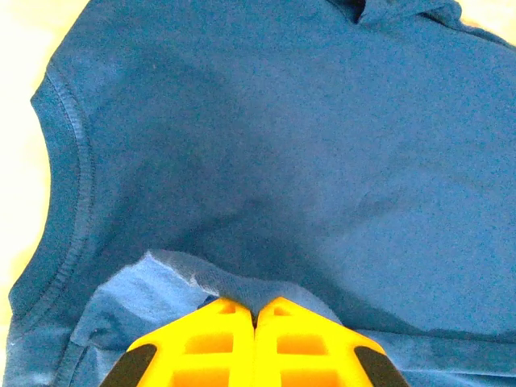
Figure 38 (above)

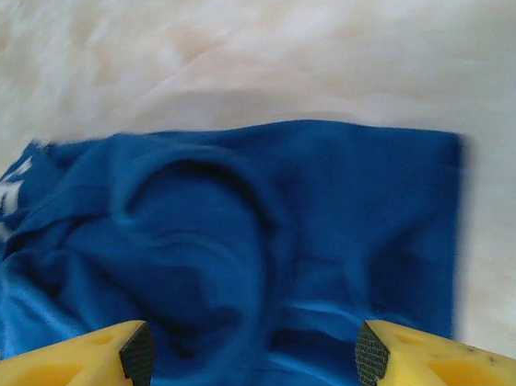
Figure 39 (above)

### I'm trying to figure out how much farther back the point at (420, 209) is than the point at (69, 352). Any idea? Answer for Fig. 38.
0.082 m

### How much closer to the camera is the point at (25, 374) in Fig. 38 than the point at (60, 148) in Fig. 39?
0.085 m

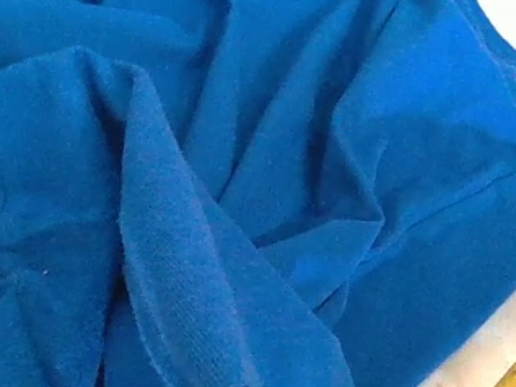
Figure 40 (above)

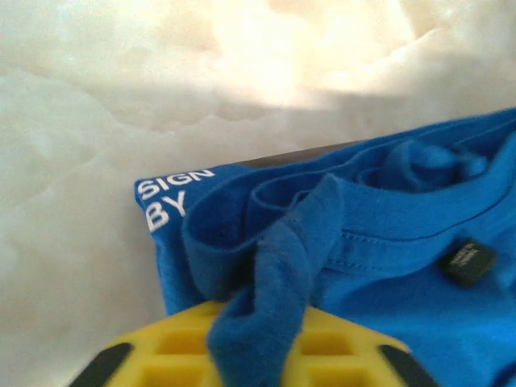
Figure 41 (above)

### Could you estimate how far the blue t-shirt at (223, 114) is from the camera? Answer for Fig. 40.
0.260 m

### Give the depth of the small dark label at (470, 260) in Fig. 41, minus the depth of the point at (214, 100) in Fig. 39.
-0.116 m

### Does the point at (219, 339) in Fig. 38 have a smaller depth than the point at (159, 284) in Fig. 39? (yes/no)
yes

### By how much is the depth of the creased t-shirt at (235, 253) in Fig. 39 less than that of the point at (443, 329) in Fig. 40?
0.103 m

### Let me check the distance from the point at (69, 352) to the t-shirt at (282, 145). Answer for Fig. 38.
0.192 m

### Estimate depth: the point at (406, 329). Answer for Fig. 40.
0.269 m

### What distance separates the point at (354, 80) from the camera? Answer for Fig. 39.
0.193 m

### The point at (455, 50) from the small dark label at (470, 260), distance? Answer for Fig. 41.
0.133 m

